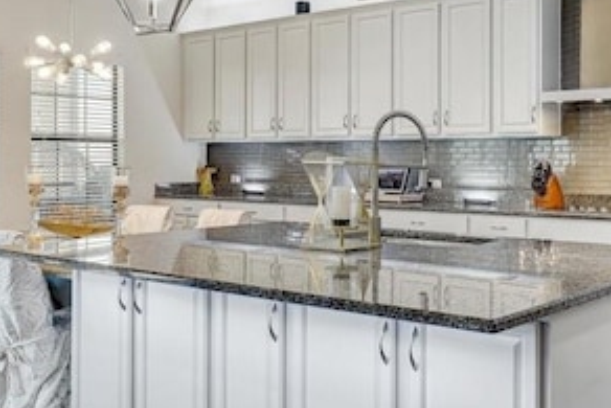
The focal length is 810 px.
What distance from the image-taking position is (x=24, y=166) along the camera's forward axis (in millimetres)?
6862

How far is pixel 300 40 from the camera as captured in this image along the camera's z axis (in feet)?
22.5

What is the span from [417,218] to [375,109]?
988mm

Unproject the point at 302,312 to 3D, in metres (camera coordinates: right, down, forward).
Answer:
(0.00, 0.34, 2.56)

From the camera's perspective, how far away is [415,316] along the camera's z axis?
194 centimetres

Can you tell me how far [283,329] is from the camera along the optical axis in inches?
103

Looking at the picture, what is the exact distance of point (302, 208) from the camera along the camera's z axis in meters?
6.62

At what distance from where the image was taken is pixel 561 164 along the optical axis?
5.59m

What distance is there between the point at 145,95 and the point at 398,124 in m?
2.62

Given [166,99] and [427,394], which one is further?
[166,99]

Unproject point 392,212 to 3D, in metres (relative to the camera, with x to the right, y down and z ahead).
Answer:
(0.65, 0.06, 5.97)

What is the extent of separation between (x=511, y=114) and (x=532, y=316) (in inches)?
149

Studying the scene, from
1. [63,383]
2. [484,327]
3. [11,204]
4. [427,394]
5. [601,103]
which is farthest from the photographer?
[11,204]

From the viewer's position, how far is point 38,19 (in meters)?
6.89

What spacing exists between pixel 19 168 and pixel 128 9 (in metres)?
3.88

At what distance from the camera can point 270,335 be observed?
266cm

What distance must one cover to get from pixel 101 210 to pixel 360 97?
8.37 feet

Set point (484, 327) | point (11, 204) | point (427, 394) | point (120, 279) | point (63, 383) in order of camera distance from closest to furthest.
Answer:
point (484, 327), point (427, 394), point (120, 279), point (63, 383), point (11, 204)

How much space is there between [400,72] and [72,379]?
3.48 meters

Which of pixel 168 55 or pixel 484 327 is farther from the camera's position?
pixel 168 55

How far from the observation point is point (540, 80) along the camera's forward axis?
528 centimetres

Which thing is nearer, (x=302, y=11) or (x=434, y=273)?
(x=434, y=273)

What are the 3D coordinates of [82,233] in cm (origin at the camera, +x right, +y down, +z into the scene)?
(-117, 15, 448)
